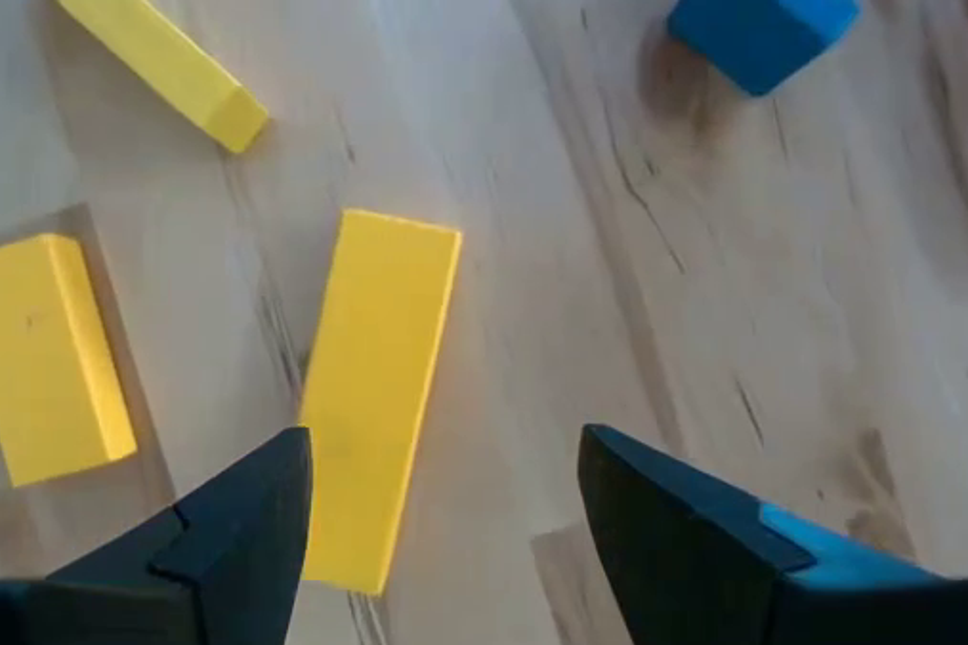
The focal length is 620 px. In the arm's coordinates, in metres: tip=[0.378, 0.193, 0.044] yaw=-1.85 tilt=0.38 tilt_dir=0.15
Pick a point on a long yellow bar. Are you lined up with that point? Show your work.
Long yellow bar: pixel (377, 394)
Where the gripper would land: (466, 414)
Gap right in the picture ~ -0.021 m
Gap up in the picture ~ 0.007 m
Picture right, in the arm's axes = (cos(yaw), sin(yaw)) = (cos(-1.85), sin(-1.85)) = (-0.276, -0.961)
Picture up, in the arm's axes = (-sin(yaw), cos(yaw)) = (0.961, -0.276)
Move = gap right * picture right + gap up * picture up = -0.021 * (-0.276, -0.961) + 0.007 * (0.961, -0.276) = (0.013, 0.018) m
New position = tip + move = (0.378, 0.193) + (0.013, 0.018) = (0.391, 0.211) m
Length of the move = sqrt(0.013**2 + 0.018**2) = 0.022 m
Lined up (within 0.02 m)? 0.022 >= 0.02, so no
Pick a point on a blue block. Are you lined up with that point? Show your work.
Blue block: pixel (762, 33)
Where the gripper would land: (466, 414)
Gap right in the picture ~ 0.061 m
Gap up in the picture ~ 0.083 m
Picture right, in the arm's axes = (cos(yaw), sin(yaw)) = (cos(-1.85), sin(-1.85)) = (-0.276, -0.961)
Picture up, in the arm's axes = (-sin(yaw), cos(yaw)) = (0.961, -0.276)
Move = gap right * picture right + gap up * picture up = 0.061 * (-0.276, -0.961) + 0.083 * (0.961, -0.276) = (0.063, -0.082) m
New position = tip + move = (0.378, 0.193) + (0.063, -0.082) = (0.441, 0.111) m
Length of the move = sqrt(0.063**2 + (-0.082)**2) = 0.103 m
Lined up (within 0.02 m)? 0.103 >= 0.02, so no
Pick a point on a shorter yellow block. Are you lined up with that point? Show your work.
Shorter yellow block: pixel (44, 357)
Where the gripper would land: (466, 414)
Gap right in the picture ~ -0.105 m
Gap up in the picture ~ 0.015 m
Picture right, in the arm's axes = (cos(yaw), sin(yaw)) = (cos(-1.85), sin(-1.85)) = (-0.276, -0.961)
Picture up, in the arm's axes = (-sin(yaw), cos(yaw)) = (0.961, -0.276)
Move = gap right * picture right + gap up * picture up = -0.105 * (-0.276, -0.961) + 0.015 * (0.961, -0.276) = (0.043, 0.097) m
New position = tip + move = (0.378, 0.193) + (0.043, 0.097) = (0.421, 0.290) m
Length of the move = sqrt(0.043**2 + 0.097**2) = 0.106 m
Lined up (within 0.02 m)? 0.106 >= 0.02, so no
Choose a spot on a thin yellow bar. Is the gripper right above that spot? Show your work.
Thin yellow bar: pixel (157, 67)
Where the gripper would land: (466, 414)
Gap right in the picture ~ -0.070 m
Gap up in the picture ~ 0.082 m
Picture right, in the arm's axes = (cos(yaw), sin(yaw)) = (cos(-1.85), sin(-1.85)) = (-0.276, -0.961)
Picture up, in the arm's axes = (-sin(yaw), cos(yaw)) = (0.961, -0.276)
Move = gap right * picture right + gap up * picture up = -0.070 * (-0.276, -0.961) + 0.082 * (0.961, -0.276) = (0.098, 0.045) m
New position = tip + move = (0.378, 0.193) + (0.098, 0.045) = (0.476, 0.238) m
Length of the move = sqrt(0.098**2 + 0.045**2) = 0.108 m
Lined up (within 0.02 m)? 0.108 >= 0.02, so no
